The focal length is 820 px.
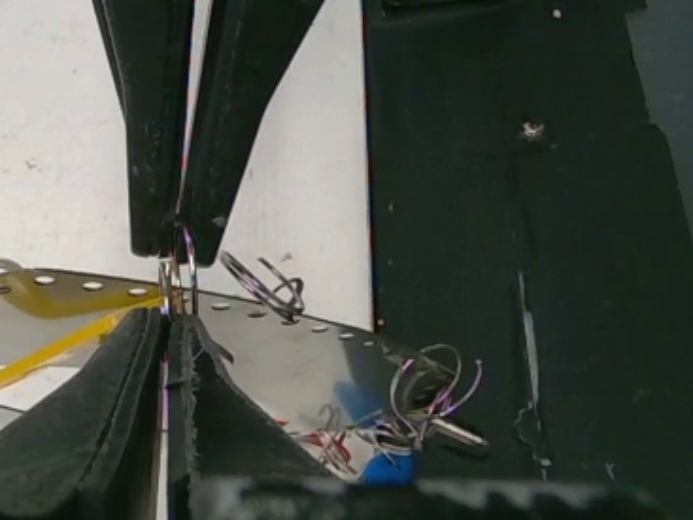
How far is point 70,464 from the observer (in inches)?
3.01

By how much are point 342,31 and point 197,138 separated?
12.11 inches

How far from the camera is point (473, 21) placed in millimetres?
434

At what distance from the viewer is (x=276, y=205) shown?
0.396m

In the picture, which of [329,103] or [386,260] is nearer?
[386,260]

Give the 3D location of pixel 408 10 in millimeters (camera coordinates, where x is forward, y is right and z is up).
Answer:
(439, 31, 131)

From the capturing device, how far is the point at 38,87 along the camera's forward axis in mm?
437

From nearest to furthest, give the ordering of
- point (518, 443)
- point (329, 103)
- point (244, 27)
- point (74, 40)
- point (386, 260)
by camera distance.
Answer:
point (244, 27) → point (518, 443) → point (386, 260) → point (329, 103) → point (74, 40)

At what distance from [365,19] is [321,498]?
1.414 feet

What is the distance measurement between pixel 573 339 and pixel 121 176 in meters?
0.225

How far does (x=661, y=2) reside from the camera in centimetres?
43.4

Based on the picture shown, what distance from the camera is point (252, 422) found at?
0.093 m

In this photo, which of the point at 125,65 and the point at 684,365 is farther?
the point at 684,365

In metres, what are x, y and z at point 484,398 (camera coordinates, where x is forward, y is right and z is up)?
(0.348, 0.054, -0.056)

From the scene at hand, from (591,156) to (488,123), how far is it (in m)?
0.048

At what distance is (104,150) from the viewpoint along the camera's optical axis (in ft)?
1.364

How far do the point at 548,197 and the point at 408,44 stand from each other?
110 millimetres

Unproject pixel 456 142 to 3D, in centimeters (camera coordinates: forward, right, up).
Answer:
(40.3, 5.0, 5.6)

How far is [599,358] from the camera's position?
0.354m

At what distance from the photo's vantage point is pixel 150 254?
16.2cm

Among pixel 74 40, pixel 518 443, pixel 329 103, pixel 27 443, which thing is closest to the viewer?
pixel 27 443

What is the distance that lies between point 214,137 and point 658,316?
0.264 m

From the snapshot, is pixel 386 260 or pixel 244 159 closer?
pixel 244 159
